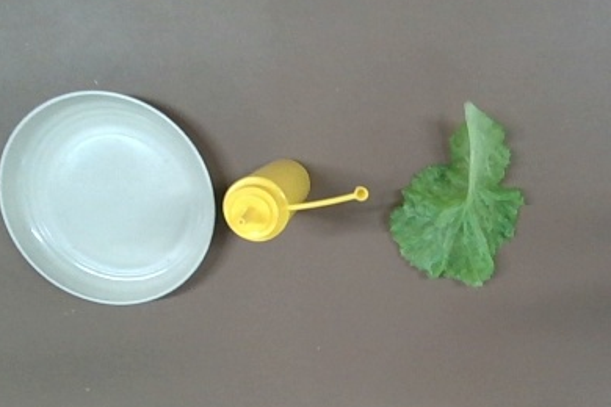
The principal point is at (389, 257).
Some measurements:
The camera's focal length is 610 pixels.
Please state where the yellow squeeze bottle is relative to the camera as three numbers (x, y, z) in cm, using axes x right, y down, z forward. (-8.6, -4.1, 42.4)
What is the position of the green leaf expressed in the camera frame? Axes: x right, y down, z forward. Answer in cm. (6.0, -3.5, 56.5)
